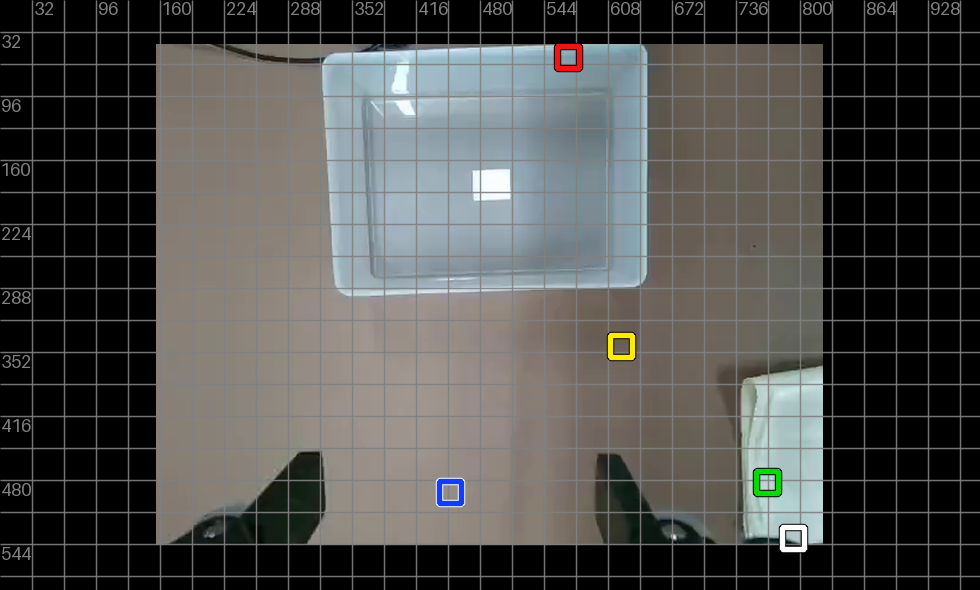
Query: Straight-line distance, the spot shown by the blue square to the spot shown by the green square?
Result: 40.4 centimeters
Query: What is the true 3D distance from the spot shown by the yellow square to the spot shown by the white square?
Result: 33.4 centimeters
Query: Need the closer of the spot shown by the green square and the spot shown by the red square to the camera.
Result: the spot shown by the red square
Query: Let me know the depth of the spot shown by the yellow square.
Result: 58.5 centimeters
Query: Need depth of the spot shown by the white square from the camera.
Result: 58.5 centimeters
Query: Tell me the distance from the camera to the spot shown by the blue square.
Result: 60.1 centimeters
